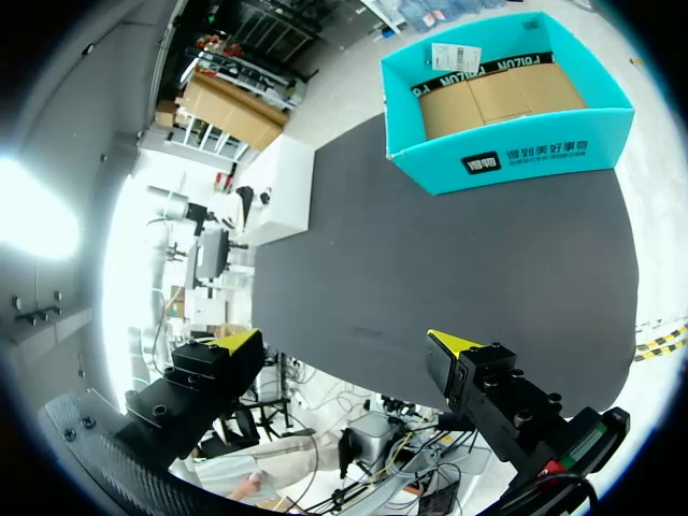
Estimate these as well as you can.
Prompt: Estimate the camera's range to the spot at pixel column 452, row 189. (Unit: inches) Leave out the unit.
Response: 14.9

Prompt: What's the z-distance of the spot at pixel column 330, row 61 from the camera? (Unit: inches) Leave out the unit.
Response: 100.5

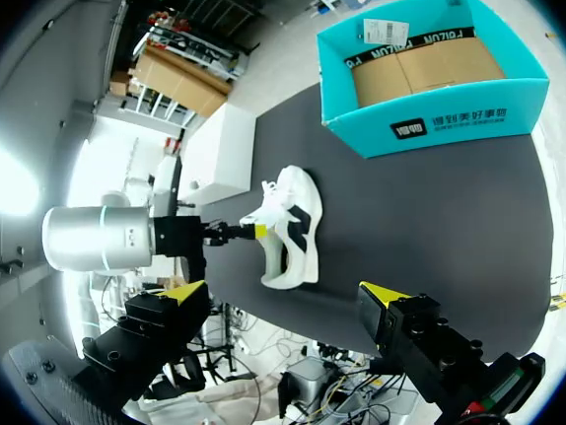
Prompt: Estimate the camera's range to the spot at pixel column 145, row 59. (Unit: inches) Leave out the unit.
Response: 79.7

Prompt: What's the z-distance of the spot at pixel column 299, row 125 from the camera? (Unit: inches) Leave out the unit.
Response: 22.7

